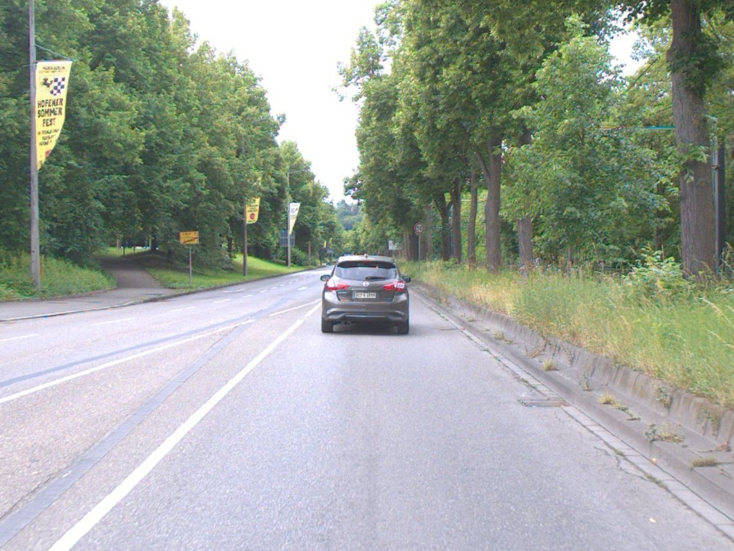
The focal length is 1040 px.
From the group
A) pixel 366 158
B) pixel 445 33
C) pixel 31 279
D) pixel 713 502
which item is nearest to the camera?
pixel 713 502

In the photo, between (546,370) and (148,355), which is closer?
(546,370)

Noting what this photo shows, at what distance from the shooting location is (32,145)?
36.0 metres

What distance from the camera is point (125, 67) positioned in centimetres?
5155

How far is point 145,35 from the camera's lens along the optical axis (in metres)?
50.7

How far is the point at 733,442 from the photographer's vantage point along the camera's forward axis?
24.8ft

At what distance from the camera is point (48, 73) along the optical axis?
35982mm

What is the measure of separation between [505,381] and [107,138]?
28927 millimetres

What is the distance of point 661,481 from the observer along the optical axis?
7.18m

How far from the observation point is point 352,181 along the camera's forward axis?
2539 inches

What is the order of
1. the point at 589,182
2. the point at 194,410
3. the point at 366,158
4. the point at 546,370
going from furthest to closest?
the point at 366,158
the point at 589,182
the point at 546,370
the point at 194,410

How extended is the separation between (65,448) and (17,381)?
15.3 feet

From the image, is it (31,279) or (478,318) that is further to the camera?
(31,279)

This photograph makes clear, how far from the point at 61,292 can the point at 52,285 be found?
4.95ft

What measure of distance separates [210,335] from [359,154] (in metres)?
41.9

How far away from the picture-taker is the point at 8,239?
38.3 metres

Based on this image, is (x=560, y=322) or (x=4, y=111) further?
(x=4, y=111)

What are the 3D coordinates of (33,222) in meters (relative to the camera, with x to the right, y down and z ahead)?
(-12.36, -1.87, 38.85)

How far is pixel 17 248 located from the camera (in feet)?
126

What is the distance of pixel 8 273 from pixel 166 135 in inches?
655

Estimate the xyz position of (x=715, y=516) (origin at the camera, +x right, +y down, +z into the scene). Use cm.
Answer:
(212, 139, 629)

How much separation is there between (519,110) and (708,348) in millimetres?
19459

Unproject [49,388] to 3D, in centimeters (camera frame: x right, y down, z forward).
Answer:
(-361, 122, 1194)
